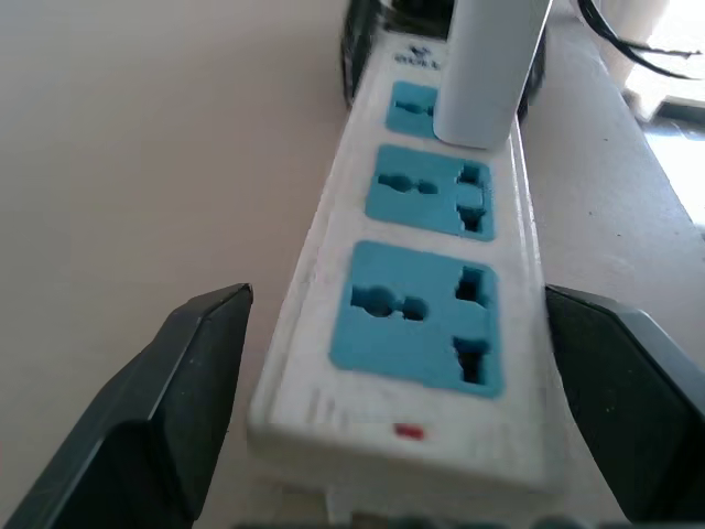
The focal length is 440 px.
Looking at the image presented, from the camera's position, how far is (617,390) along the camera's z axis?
0.072 metres

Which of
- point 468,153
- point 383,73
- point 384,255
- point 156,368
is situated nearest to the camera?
point 156,368

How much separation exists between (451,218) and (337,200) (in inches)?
1.19

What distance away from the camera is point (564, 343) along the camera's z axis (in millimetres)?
90

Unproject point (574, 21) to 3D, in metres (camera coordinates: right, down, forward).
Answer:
(0.168, -0.187, 0.325)

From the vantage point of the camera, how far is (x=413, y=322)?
3.50 inches

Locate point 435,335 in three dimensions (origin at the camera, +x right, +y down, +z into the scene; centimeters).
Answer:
(1.6, 1.4, 8.7)

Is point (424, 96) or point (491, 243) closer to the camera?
point (491, 243)

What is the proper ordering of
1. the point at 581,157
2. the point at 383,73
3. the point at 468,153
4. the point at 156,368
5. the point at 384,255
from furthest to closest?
the point at 581,157
the point at 383,73
the point at 468,153
the point at 384,255
the point at 156,368

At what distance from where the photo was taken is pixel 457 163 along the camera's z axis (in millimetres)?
130

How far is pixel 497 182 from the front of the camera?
126 millimetres

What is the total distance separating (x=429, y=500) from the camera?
79 millimetres

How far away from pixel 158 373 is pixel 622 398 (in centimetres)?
7.3

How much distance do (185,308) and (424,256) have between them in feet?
0.180

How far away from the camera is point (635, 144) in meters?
0.218

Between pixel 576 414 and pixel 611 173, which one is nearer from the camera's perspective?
pixel 576 414

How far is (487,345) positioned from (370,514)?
0.041 m

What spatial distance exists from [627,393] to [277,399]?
0.189 feet

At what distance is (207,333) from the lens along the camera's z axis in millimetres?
75

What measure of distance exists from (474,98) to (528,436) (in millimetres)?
91

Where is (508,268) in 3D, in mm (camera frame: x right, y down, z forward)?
(37, 0, 104)

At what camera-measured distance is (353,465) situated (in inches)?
2.95
